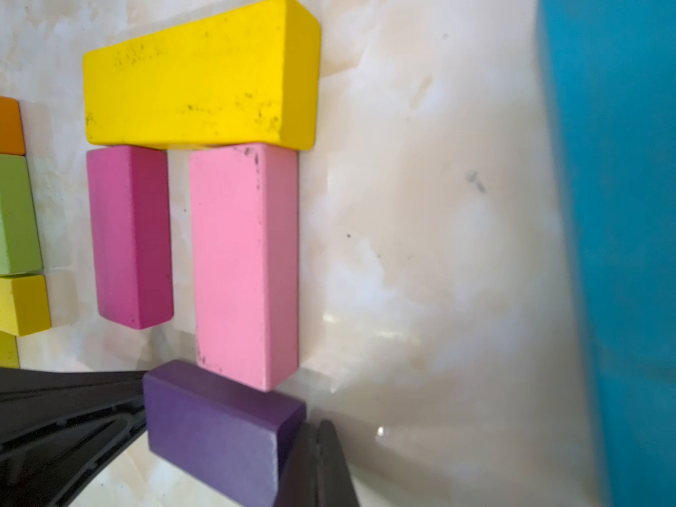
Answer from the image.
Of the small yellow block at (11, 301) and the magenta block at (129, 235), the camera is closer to the magenta block.
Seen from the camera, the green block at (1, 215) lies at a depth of seventeen centimetres.
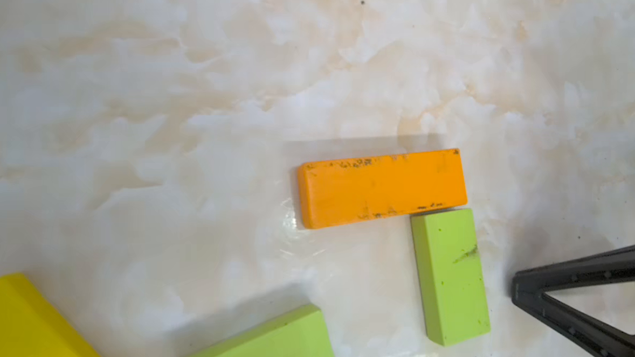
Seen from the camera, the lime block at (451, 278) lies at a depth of eighteen centimetres.
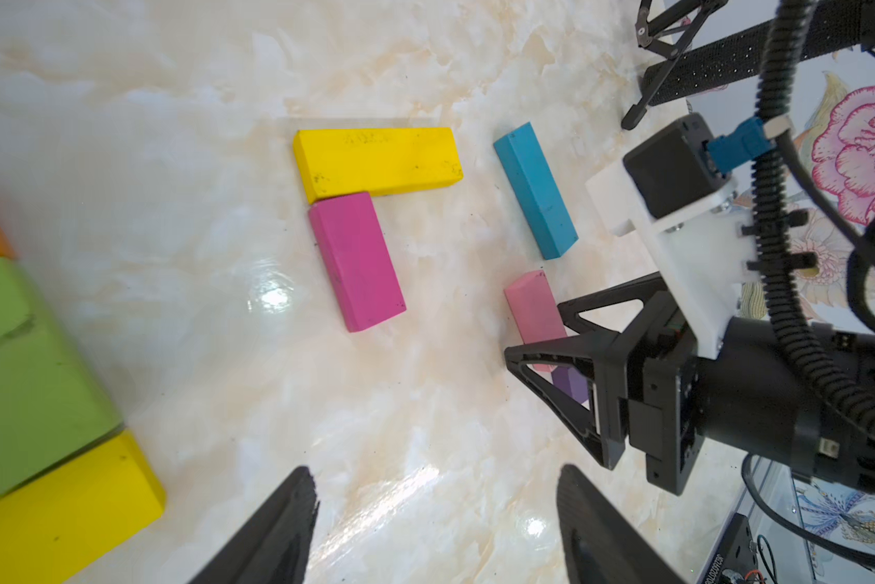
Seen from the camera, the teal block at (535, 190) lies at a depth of twenty-four centimetres.
